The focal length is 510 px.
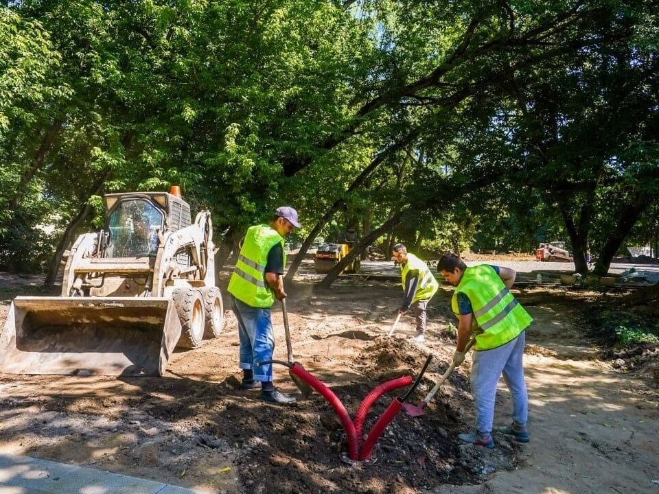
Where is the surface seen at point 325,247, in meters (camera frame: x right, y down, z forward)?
(-0.21, 0.02, 24.23)

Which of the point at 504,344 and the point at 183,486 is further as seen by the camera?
the point at 504,344

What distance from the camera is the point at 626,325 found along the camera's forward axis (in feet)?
31.8

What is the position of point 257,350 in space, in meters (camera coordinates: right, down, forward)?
(-0.69, 1.00, 4.82)

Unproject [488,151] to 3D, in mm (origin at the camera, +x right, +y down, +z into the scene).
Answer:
(4186, -2538, 13751)

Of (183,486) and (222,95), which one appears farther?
(222,95)

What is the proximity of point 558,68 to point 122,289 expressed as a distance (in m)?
11.3

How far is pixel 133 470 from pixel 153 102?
10.2 m

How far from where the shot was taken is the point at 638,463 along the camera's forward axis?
14.4 feet

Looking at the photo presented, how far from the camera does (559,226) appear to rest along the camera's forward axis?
762 inches

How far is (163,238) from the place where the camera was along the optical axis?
22.1 feet

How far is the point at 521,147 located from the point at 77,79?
36.5 ft

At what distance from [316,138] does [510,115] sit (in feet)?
18.3

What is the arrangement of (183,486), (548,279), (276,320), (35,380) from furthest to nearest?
(548,279) > (276,320) > (35,380) > (183,486)

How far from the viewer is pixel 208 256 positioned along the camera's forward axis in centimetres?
850

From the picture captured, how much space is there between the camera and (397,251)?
783 cm

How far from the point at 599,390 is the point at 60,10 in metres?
13.7

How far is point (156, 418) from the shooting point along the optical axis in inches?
161

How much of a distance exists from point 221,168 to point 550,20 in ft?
27.2

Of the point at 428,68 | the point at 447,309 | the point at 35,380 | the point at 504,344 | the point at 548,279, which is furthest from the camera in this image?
the point at 548,279

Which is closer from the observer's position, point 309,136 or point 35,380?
point 35,380

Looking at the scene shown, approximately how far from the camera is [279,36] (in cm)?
1227

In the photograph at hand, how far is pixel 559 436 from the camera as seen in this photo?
15.9 ft
